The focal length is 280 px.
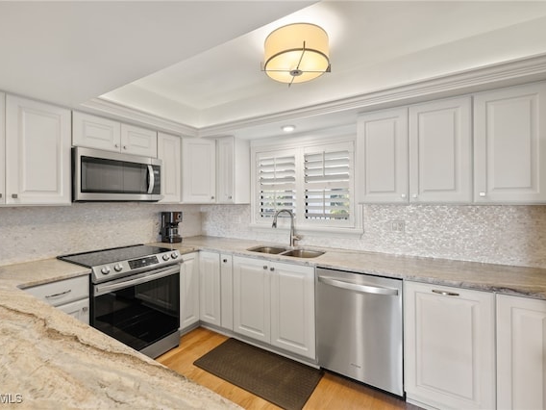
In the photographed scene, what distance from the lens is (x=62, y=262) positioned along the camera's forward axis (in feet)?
7.30

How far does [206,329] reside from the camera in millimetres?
3014

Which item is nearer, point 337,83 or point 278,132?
point 337,83

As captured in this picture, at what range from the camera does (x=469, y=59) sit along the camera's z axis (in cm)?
197

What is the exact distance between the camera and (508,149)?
188 centimetres

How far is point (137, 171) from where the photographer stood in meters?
2.65

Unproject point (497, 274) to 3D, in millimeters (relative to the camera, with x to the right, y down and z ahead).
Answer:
(1477, 460, 1888)

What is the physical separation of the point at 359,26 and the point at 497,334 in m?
2.09

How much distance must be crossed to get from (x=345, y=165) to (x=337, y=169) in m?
0.10

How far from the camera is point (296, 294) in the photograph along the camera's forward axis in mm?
2399

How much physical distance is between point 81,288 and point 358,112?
8.35 feet

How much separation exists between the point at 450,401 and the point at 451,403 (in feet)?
0.04

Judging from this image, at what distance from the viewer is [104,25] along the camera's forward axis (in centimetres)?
121

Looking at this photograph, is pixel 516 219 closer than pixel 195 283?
Yes

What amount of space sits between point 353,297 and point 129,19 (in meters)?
2.15

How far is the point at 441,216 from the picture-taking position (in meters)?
2.35

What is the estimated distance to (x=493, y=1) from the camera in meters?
1.68

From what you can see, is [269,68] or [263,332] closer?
[269,68]

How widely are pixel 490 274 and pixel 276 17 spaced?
2.03 meters

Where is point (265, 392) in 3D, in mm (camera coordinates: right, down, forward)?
(-57, 1404, 2085)

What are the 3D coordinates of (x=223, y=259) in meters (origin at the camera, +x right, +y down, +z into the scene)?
(-0.51, 0.55, 2.82)

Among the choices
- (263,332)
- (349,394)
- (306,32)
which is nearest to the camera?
(306,32)

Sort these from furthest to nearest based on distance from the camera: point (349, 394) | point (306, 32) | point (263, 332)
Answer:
1. point (263, 332)
2. point (349, 394)
3. point (306, 32)
